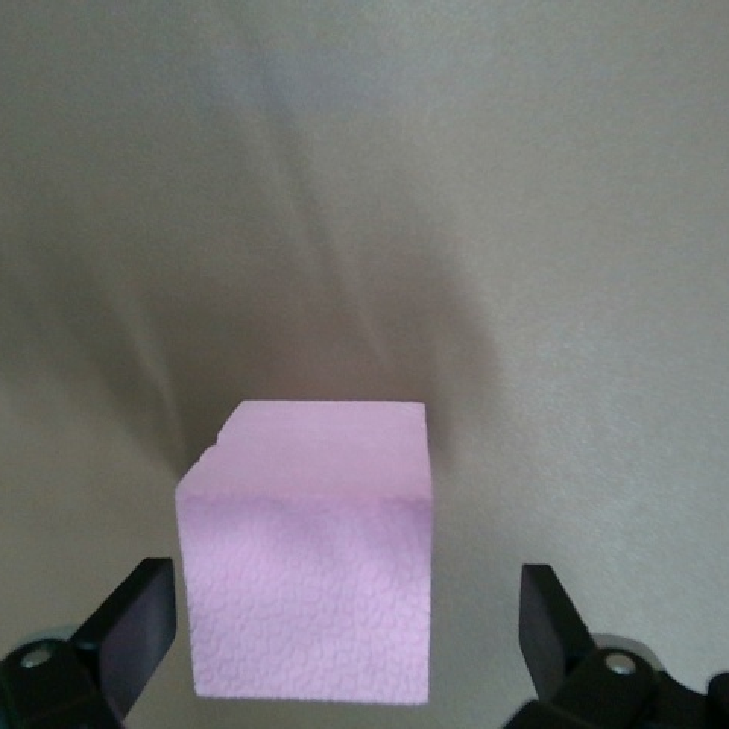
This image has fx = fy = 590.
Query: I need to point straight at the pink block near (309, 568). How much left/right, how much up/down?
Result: 0.7 centimeters left; 2.1 centimeters up
